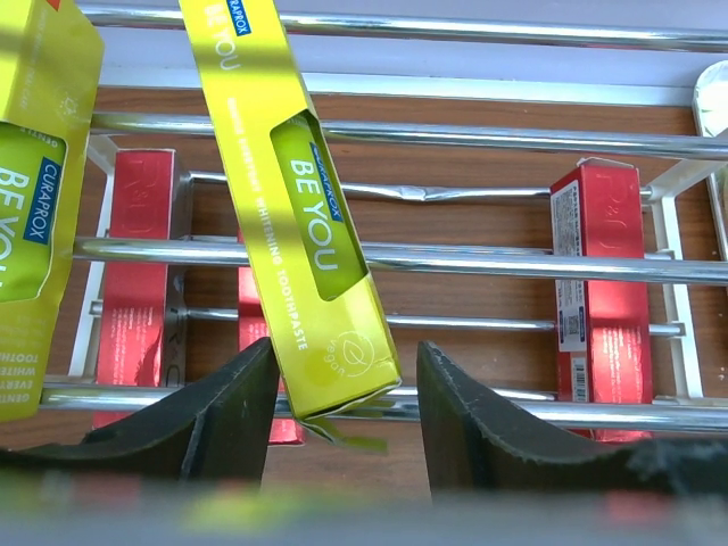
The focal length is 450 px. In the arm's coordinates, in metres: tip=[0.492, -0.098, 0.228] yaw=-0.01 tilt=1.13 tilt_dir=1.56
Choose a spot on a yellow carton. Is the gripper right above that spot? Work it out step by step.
Yellow carton: at (327, 321)
Going straight down, the gripper lands at: (346, 349)
Offset right in the image ≈ -0.006 m
Offset up in the image ≈ 0.006 m
Image right, in the arm's axes = (cos(yaw), sin(yaw)) = (cos(-0.01), sin(-0.01)) = (1.000, -0.010)
Image up, in the arm's axes = (-sin(yaw), cos(yaw)) = (0.010, 1.000)
Move = offset right × image right + offset up × image up = -0.006 × (1.000, -0.010) + 0.006 × (0.010, 1.000) = (-0.006, 0.006) m
Goal = tip + move = (0.492, -0.098) + (-0.006, 0.006) = (0.486, -0.092) m
Length of the move = √((-0.006)² + 0.006²) = 0.008 m
Lined up (within 0.02 m)? 0.008 < 0.02, so yes
